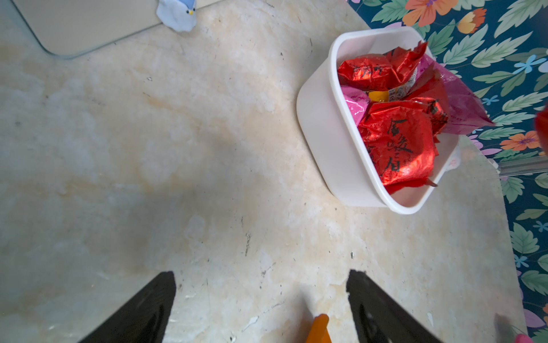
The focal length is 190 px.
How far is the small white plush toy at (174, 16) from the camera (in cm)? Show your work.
Actual size ≈ 2.8 cm
Opposite edges: (157, 16), (195, 16)
Apparent size = 195 - 157 = 38 px
Distance from the camera = focal length * actual size / apparent size = 190 * 2.8 / 38 = 14.0 cm
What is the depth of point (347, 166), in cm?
17.3
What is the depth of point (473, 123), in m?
0.224
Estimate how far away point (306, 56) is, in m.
0.243
